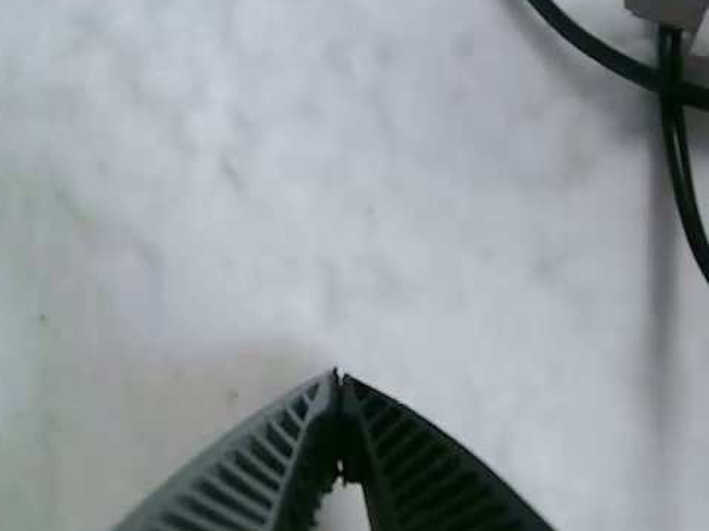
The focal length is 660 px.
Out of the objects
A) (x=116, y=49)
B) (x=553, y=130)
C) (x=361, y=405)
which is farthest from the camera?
(x=116, y=49)

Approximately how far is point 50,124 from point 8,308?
4.6 centimetres

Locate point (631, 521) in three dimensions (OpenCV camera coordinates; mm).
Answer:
(54, 50, 128)

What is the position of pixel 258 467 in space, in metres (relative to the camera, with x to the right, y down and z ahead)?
(-0.014, 0.030, 0.100)

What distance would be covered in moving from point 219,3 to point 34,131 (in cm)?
5.5

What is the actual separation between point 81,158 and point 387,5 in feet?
0.268

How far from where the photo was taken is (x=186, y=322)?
15.2cm

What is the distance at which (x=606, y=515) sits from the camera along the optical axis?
0.129 m

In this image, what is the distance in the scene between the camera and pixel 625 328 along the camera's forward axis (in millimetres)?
134

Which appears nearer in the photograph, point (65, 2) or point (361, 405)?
point (361, 405)

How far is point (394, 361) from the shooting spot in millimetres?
141

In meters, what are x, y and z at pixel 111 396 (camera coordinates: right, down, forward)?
(-0.055, 0.029, 0.152)

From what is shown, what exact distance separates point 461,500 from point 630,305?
63mm

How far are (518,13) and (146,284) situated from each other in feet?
0.344

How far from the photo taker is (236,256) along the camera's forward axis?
0.152m

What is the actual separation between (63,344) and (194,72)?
7.1 centimetres

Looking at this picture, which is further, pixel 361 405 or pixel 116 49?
pixel 116 49

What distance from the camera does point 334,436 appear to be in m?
0.117

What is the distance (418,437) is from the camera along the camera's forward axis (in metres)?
0.107

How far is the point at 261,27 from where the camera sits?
161 millimetres

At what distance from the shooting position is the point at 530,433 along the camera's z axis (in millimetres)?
134

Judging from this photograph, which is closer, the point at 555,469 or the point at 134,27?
the point at 555,469

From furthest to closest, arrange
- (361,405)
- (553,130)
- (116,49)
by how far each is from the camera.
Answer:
(116,49) → (553,130) → (361,405)
